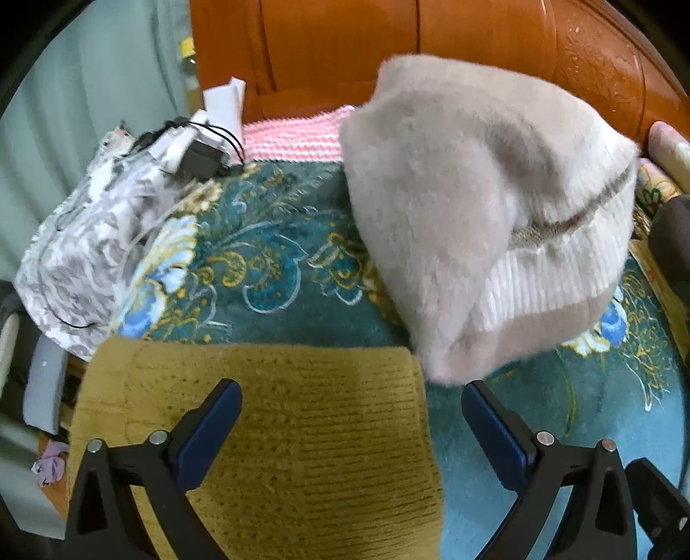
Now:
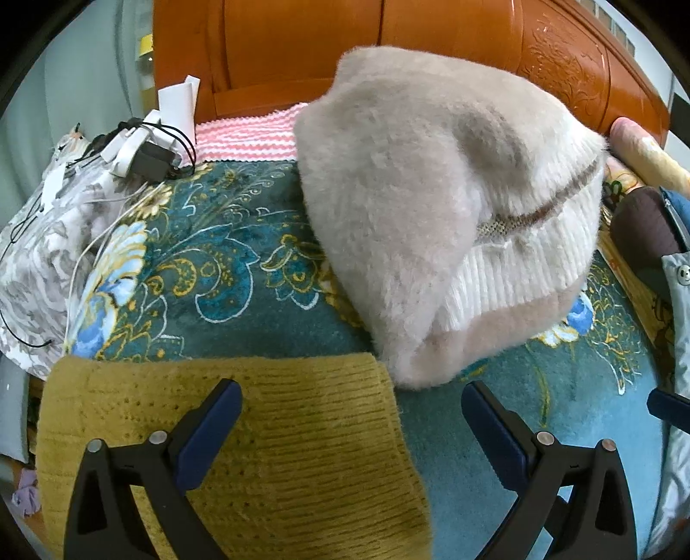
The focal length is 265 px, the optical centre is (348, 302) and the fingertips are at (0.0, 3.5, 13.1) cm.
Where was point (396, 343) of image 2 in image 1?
[430, 340]
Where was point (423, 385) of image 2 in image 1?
[454, 382]
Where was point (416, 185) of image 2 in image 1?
[451, 192]
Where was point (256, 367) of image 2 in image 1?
[298, 353]
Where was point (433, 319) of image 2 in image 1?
[466, 320]
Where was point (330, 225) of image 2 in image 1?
[374, 226]
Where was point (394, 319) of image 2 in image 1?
[429, 317]
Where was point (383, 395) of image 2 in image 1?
[413, 386]
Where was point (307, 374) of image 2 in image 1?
[344, 362]
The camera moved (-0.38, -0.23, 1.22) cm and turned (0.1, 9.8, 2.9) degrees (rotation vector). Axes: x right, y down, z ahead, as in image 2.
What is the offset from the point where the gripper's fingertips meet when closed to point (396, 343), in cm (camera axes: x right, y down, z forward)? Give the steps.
Same point in image 1: (430, 340)
Lens distortion: too large to triangulate
Depth ≈ 15.2 cm
Right of the camera = (x - centre x) * depth / focal length = (396 - 348) * 15.2 / 265 = 2.8 cm
Down from the camera = (y - centre y) * depth / focal length = (343 - 302) * 15.2 / 265 = 2.4 cm
Offset = (right, down, depth) - fingertips = (2.8, 2.4, 15.2) - (0.0, 3.5, 13.1) = (2.8, -1.1, 2.1) cm
Between the fingers? no
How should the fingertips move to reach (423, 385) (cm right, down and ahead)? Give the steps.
Same point in image 1: (454, 382)
Lens distortion: too large to triangulate
Depth ≈ 17.2 cm
Right of the camera ≈ 5.1 cm
Down from the camera ≈ 5.7 cm
Offset = (right, down, depth) - fingertips = (5.1, 5.7, 17.2) - (0.0, 3.5, 13.1) = (5.1, 2.2, 4.1) cm
Between the fingers? no
